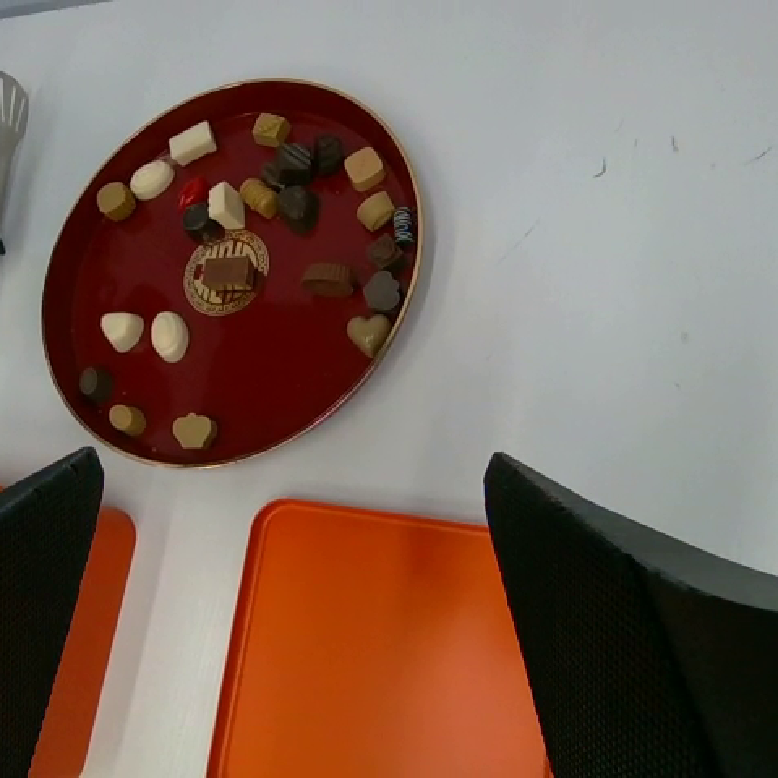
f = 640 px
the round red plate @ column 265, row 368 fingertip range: 11.3 inches.
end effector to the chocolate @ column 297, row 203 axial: 11.9 inches.
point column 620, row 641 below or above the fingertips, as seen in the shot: Below.
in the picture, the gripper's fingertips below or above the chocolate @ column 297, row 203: Below.
